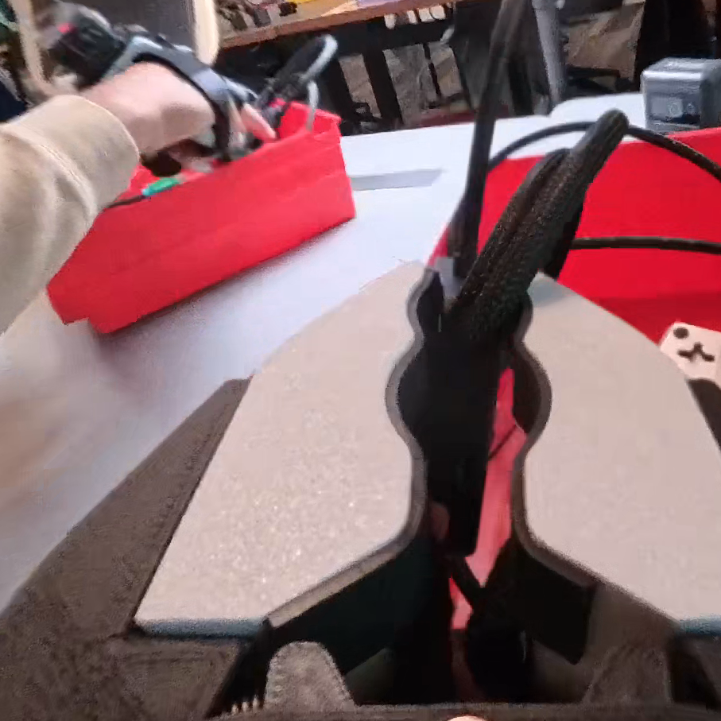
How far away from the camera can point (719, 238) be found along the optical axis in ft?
1.14

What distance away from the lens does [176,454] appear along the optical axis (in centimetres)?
8.9

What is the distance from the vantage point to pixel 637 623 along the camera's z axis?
6.2 centimetres

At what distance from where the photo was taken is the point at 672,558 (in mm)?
65

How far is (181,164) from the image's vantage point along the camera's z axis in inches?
23.80

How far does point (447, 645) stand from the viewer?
0.17m

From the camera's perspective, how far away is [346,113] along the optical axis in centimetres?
253.9

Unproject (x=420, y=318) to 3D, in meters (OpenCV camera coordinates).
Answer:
(0.012, -0.008, 0.112)

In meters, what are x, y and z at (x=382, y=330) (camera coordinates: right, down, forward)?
(0.005, -0.005, 0.105)

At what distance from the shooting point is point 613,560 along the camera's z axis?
0.217 feet

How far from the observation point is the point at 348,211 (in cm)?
66.2
